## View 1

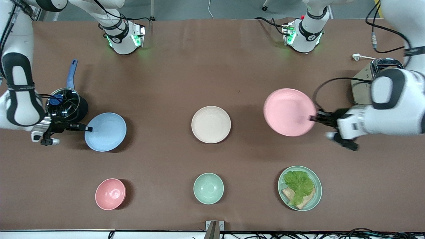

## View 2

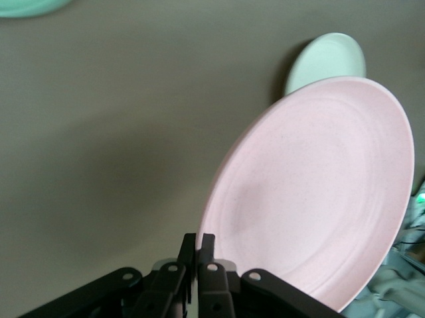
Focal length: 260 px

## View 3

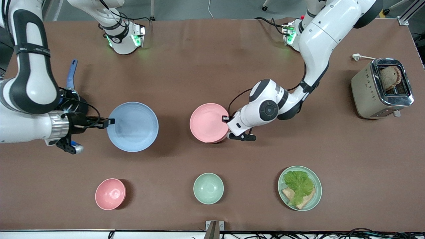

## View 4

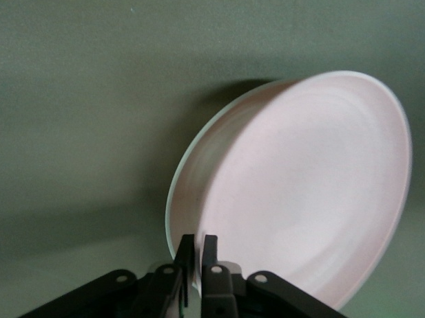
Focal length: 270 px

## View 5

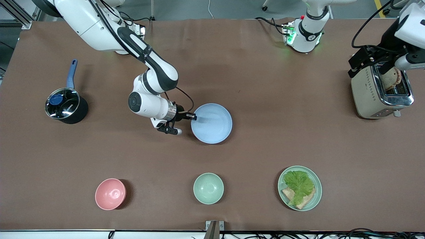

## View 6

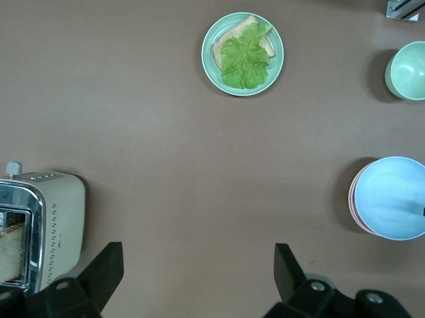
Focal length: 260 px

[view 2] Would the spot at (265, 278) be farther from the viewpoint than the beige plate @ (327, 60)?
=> no
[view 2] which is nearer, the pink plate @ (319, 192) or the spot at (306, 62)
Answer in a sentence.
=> It looks like the pink plate @ (319, 192) is nearer.
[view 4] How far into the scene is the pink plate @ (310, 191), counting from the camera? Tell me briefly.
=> Approximately 21.5 centimetres.
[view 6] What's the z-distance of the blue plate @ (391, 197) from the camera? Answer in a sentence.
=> Its depth is about 65.0 centimetres.
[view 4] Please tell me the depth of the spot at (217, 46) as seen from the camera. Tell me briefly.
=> Roughly 18.1 centimetres from the viewpoint.
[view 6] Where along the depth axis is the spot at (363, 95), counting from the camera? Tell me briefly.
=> Estimated at 65.7 centimetres.
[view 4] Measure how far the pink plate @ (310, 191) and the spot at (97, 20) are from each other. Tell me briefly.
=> ~19.1 centimetres
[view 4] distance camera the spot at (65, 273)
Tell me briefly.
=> 19.8 centimetres or so.
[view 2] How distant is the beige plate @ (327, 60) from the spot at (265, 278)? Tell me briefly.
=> About 47.0 centimetres, straight-line.
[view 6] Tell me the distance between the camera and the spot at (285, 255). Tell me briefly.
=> Somewhere near 13.2 centimetres.
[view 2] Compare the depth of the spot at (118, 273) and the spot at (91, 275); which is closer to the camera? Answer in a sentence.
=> The spot at (118, 273) is nearer the lens.
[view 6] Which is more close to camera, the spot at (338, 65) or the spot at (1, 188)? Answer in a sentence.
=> It looks like the spot at (1, 188) is nearer.
